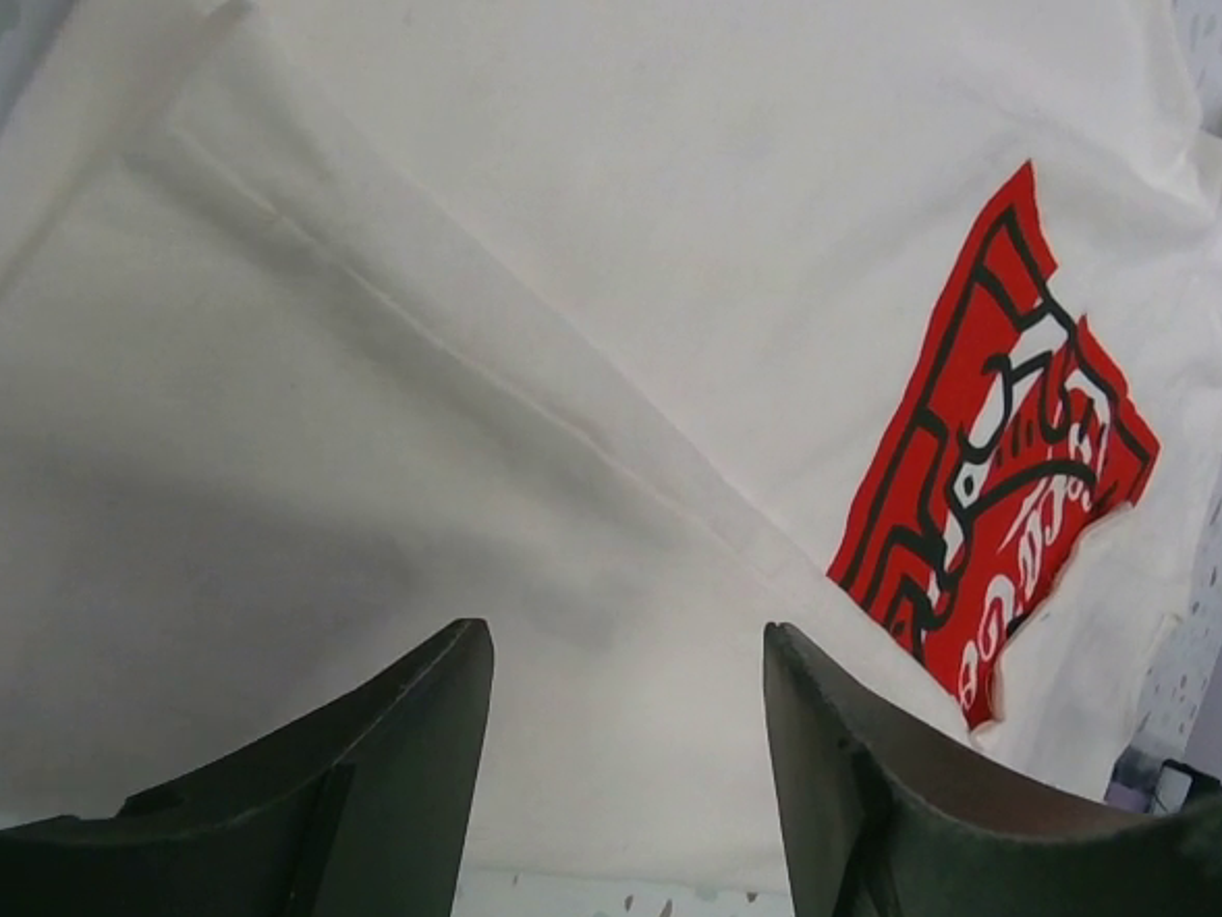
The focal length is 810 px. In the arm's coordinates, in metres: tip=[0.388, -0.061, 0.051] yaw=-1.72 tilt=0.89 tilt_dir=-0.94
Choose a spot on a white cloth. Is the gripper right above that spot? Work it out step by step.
White cloth: pixel (557, 378)
Spot straight below the gripper: (506, 577)
Error right in the image: about 0.014 m
Error up in the image: about 0.043 m
Image right, in the arm's axes = (cos(yaw), sin(yaw)) = (cos(-1.72), sin(-1.72)) = (-0.149, -0.989)
Image up, in the arm's axes = (-sin(yaw), cos(yaw)) = (0.989, -0.149)
Move = error right * image right + error up * image up = 0.014 * (-0.149, -0.989) + 0.043 * (0.989, -0.149) = (0.040, -0.020) m
New position = tip + move = (0.388, -0.061) + (0.040, -0.020) = (0.428, -0.081) m
Distance to move = sqrt(0.040^2 + (-0.020)^2) = 0.045 m
Lined up (within 0.02 m)? 0.045 >= 0.02, so no
